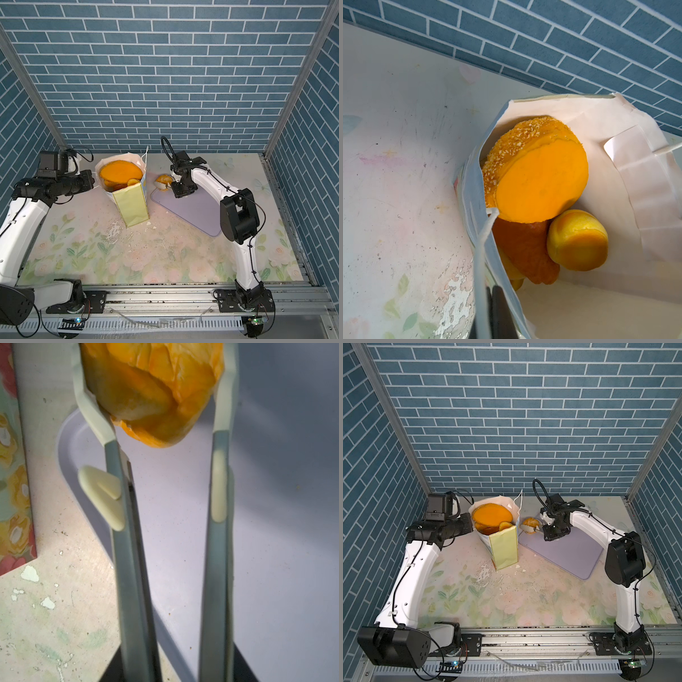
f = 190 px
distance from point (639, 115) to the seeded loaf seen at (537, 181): 9.8 cm
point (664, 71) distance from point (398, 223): 68.4 cm
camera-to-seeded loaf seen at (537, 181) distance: 15.8 cm
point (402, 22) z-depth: 41.7 cm
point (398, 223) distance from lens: 30.9 cm
